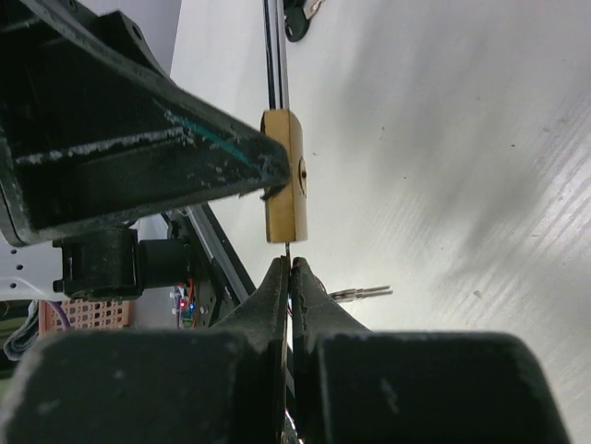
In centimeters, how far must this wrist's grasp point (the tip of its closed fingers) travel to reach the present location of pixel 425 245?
8.3

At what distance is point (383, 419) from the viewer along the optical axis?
1.18 inches

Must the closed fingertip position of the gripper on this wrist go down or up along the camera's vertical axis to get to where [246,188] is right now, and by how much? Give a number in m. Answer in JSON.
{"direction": "up", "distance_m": 0.028}

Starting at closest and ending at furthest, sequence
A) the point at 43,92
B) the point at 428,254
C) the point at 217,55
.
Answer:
the point at 43,92 < the point at 428,254 < the point at 217,55

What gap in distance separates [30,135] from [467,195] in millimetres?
176

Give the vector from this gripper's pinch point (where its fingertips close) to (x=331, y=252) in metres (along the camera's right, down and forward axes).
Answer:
(0.027, 0.004, 0.106)

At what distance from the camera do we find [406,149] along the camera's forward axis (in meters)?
0.201

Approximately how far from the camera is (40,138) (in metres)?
0.110

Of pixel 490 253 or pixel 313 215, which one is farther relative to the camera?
pixel 313 215

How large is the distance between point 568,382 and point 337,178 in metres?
0.164

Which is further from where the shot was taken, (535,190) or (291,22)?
(291,22)

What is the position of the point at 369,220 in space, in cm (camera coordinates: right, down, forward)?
(4.6, -0.2, 22.5)

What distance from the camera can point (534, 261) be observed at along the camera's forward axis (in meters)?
0.149

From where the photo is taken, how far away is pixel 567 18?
0.138 m

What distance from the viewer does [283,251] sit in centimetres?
30.8

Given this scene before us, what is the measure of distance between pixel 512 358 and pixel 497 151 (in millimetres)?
152

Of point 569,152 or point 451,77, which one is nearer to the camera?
point 569,152

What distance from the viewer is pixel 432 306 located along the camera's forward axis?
0.620 ft

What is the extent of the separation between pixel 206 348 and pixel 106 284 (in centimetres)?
39.7

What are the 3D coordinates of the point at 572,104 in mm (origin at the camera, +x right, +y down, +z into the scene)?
(107, -45, 137)

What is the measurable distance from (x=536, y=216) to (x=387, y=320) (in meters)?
0.101

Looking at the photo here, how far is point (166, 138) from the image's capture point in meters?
0.114

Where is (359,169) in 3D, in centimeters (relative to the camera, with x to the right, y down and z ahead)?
(4.1, -3.4, 23.1)

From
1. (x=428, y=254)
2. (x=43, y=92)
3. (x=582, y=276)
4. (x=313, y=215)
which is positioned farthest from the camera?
(x=313, y=215)

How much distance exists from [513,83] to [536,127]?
2.2 centimetres

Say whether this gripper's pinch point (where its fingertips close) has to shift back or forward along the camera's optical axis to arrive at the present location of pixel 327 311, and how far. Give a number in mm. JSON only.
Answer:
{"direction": "back", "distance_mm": 60}

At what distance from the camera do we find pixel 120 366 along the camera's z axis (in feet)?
0.107
